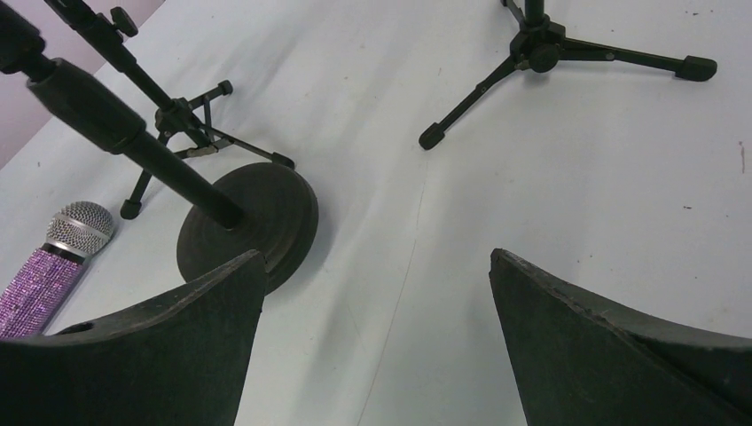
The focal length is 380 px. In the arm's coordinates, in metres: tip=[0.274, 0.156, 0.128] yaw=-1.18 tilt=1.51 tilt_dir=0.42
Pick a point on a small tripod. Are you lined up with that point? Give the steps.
Small tripod: at (177, 120)
Going straight down, the gripper lands at: (441, 344)
Gap right in the image ≈ -0.218 m
Gap up in the image ≈ 0.210 m
Image right, in the arm's axes = (cos(yaw), sin(yaw)) = (cos(-1.18), sin(-1.18)) = (0.381, -0.925)
Image up, in the arm's axes = (-sin(yaw), cos(yaw)) = (0.925, 0.381)
Move = gap right × image right + gap up × image up = -0.218 × (0.381, -0.925) + 0.210 × (0.925, 0.381) = (0.111, 0.282) m
New position = tip + move = (0.274, 0.156) + (0.111, 0.282) = (0.385, 0.438) m
Length of the move = √(0.111² + 0.282²) = 0.303 m
Lined up (within 0.02 m)? 0.303 ≥ 0.02, so no
